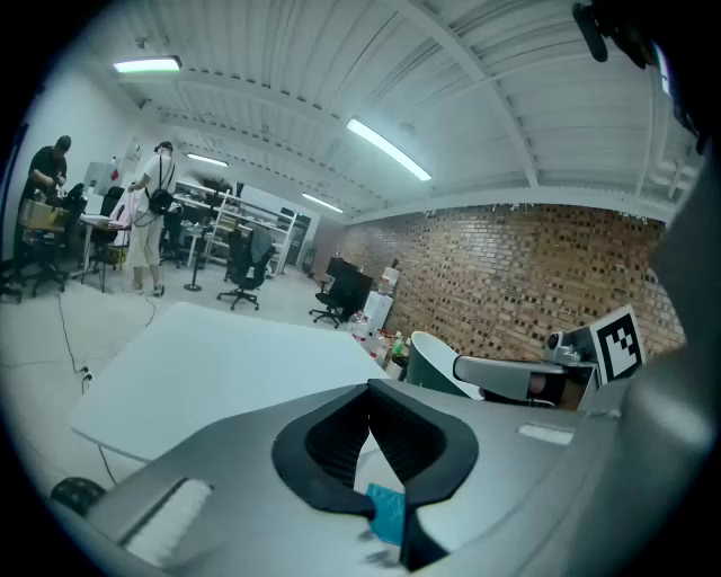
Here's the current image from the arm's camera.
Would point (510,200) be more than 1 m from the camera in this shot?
Yes
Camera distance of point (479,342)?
1.47 m or so.
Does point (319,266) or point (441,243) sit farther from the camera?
Point (319,266) is farther.
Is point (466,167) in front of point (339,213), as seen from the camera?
Yes
